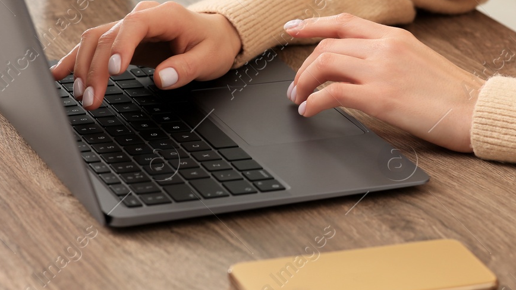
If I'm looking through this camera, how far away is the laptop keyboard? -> about 33.2 in
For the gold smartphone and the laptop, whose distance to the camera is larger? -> the laptop
